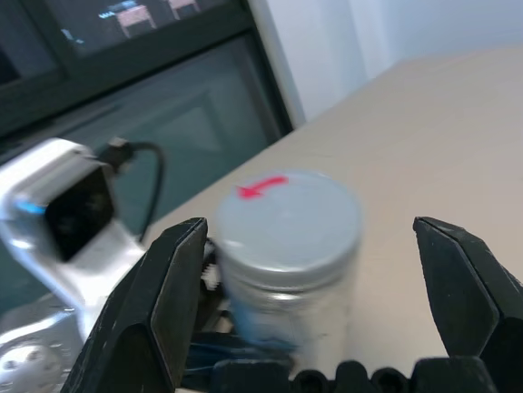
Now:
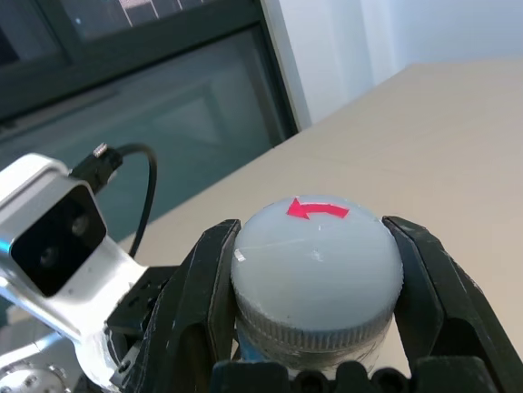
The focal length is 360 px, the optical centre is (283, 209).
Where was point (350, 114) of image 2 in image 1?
[344, 110]
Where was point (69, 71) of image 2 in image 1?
[69, 86]
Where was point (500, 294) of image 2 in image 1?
hidden
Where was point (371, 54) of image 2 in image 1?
[362, 51]
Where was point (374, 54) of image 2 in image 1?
[365, 50]
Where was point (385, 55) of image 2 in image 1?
[376, 51]
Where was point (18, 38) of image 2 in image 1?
[19, 58]
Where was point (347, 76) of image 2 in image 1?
[340, 75]
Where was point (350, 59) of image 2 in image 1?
[341, 57]
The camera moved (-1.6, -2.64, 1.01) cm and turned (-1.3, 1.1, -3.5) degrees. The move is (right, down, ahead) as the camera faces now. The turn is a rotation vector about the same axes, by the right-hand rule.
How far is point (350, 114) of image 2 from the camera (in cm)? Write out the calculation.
Same point in image 1: (344, 110)
Lens distortion: small
Corrected for the turn = (344, 110) rotated by (1.3, -1.1, 3.5) degrees = (343, 105)
Parallax in y = 105 - 114 = -9 px, too small to triangulate
Estimated depth ≈ 98.5 cm
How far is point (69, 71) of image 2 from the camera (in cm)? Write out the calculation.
Same point in image 1: (69, 86)
Lens distortion: small
Corrected for the turn = (69, 86) rotated by (1.3, -1.1, 3.5) degrees = (66, 62)
Parallax in y = 62 - 71 = -9 px, too small to triangulate
Estimated depth ≈ 93.7 cm
